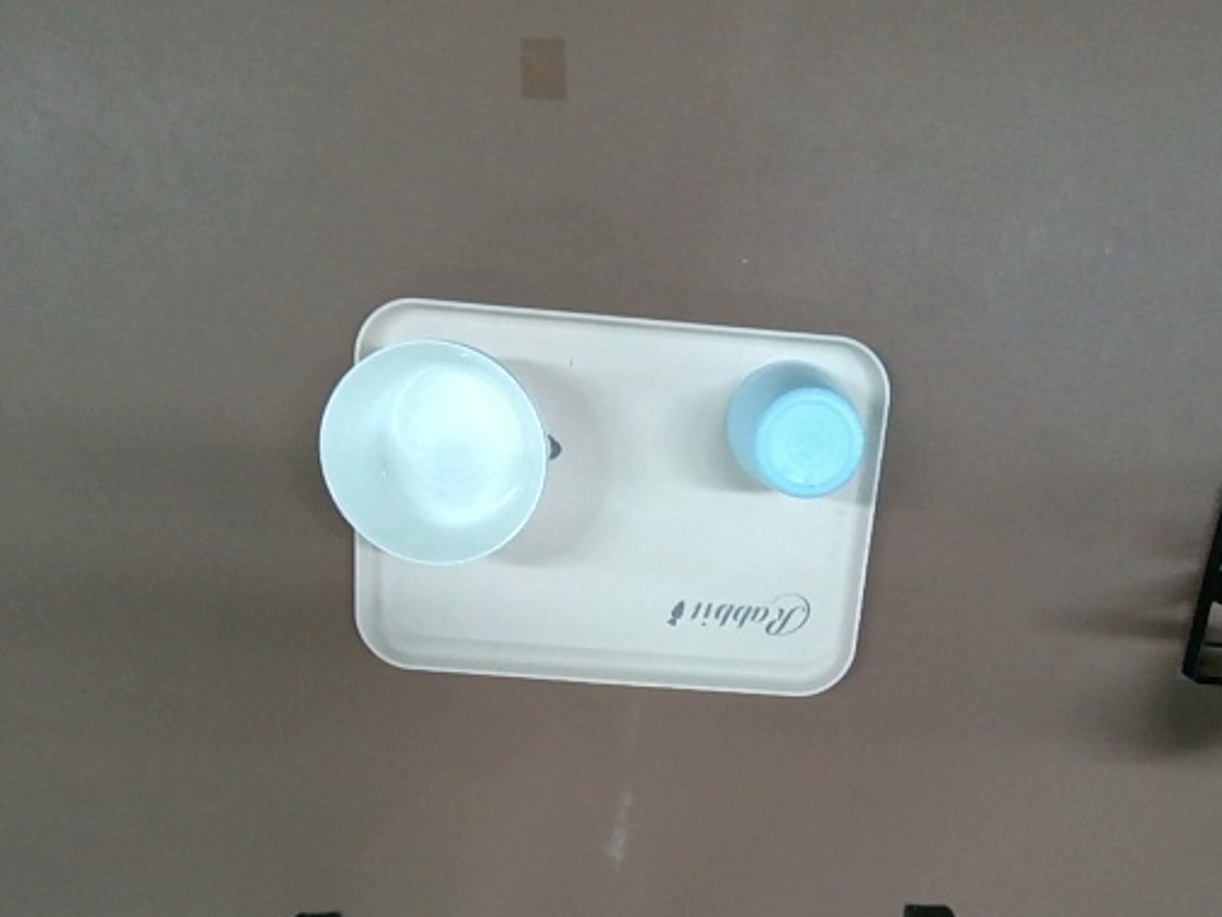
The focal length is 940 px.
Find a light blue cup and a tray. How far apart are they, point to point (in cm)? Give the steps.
Light blue cup: pixel (796, 437), depth ≈ 46.3 cm
Tray: pixel (658, 571), depth ≈ 57.4 cm
Offset across the image ≈ 9.7 cm
Depth offset = 57.4 - 46.3 = 11.1 cm
Total distance = sqrt(offset across the image^2 + depth offset^2) = sqrt(9.7^2 + 11.1^2) = 14.7 cm
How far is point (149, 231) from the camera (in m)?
0.516
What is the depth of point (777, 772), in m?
0.612
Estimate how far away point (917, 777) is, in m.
0.617
